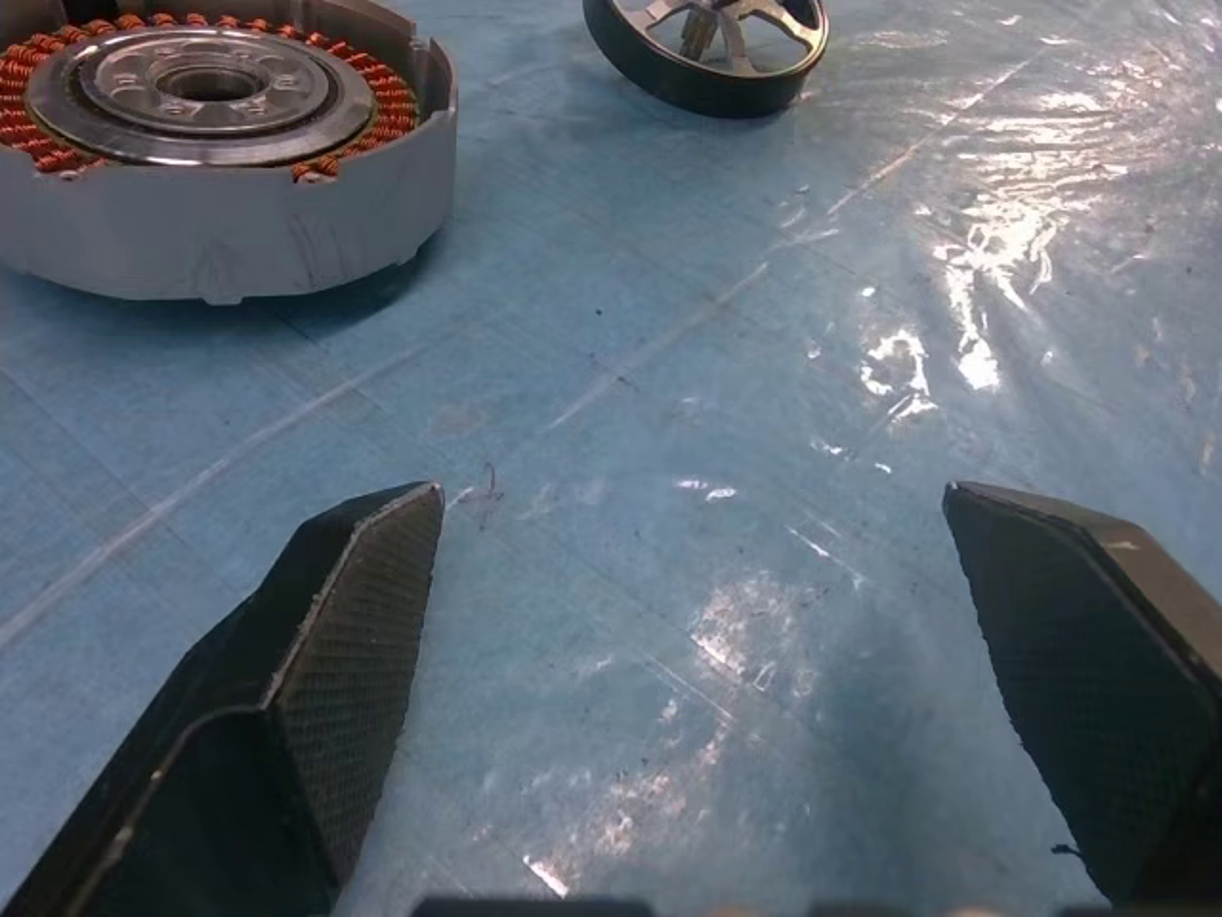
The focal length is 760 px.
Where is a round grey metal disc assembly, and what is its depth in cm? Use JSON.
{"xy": [701, 75], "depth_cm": 22.1}
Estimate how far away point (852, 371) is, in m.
0.160
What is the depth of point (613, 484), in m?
0.126
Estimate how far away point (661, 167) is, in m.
0.201
